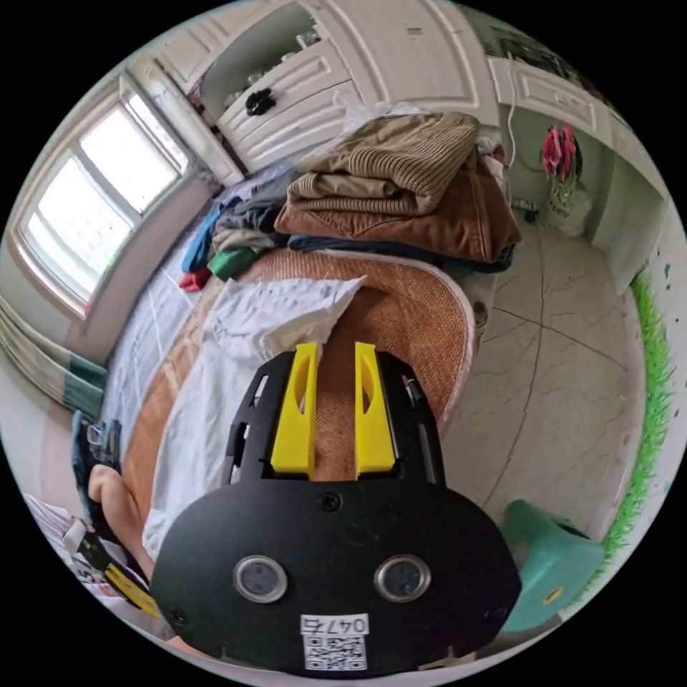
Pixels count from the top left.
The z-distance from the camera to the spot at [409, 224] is 20.2 centimetres.
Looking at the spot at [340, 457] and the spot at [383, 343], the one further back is the spot at [383, 343].
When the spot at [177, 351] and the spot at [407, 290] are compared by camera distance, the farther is the spot at [177, 351].
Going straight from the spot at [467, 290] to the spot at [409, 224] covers 11.7 centimetres.
